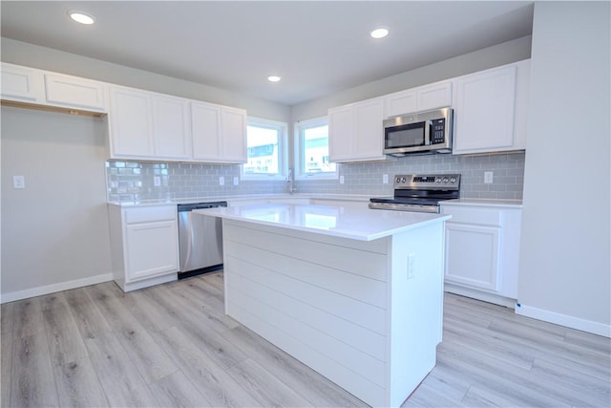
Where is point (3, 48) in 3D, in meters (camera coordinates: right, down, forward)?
(-2.72, -1.40, 2.59)

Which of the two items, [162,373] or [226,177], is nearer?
[162,373]

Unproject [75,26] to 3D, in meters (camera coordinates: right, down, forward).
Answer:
(-1.91, -1.48, 2.40)

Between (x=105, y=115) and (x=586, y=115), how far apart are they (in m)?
4.19

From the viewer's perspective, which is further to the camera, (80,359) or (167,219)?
(167,219)

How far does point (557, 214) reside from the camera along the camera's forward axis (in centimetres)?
217

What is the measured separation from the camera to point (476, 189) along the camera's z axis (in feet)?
9.94

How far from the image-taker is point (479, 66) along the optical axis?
3000mm

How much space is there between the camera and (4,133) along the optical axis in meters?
2.63

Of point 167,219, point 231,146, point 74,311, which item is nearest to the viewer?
point 74,311

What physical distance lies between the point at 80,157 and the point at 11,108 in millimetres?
640

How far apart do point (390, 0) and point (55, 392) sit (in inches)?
128

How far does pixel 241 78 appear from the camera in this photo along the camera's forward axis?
369 centimetres

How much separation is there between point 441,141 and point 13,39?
163 inches

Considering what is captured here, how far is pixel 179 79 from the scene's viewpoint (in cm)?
369

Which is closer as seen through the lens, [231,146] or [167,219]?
[167,219]

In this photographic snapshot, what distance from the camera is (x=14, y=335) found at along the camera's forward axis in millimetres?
2117

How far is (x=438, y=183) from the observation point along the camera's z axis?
3256 millimetres

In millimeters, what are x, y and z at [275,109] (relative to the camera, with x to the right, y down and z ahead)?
(-506, -1589, 4832)

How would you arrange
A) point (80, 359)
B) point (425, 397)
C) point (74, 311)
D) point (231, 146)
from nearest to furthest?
point (425, 397) < point (80, 359) < point (74, 311) < point (231, 146)

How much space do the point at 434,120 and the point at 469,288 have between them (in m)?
1.67

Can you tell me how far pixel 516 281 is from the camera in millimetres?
2406

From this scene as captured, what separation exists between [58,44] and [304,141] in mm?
3238
